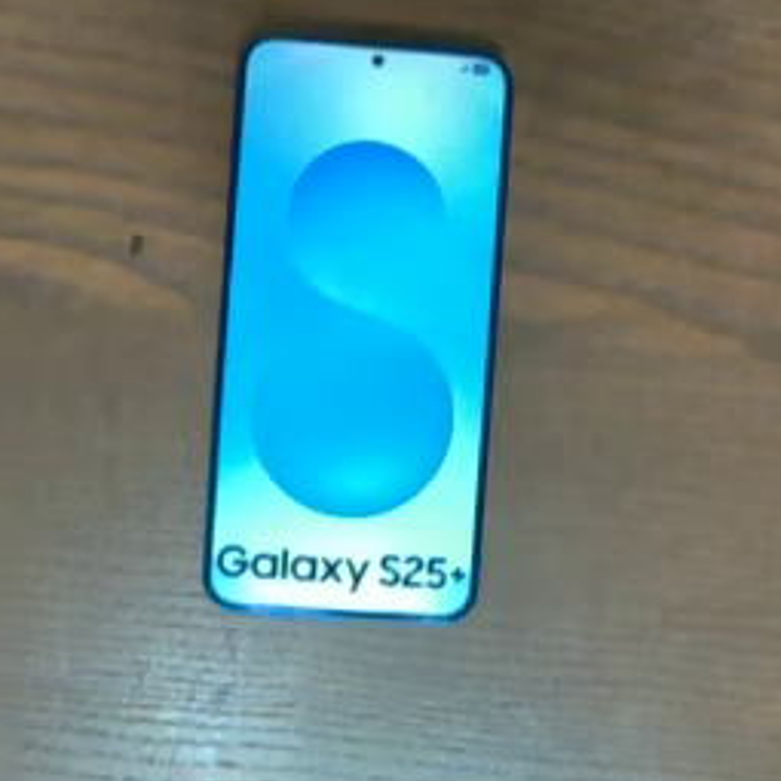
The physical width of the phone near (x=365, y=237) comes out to 3.0 inches.
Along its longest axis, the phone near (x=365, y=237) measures 6.1 inches.
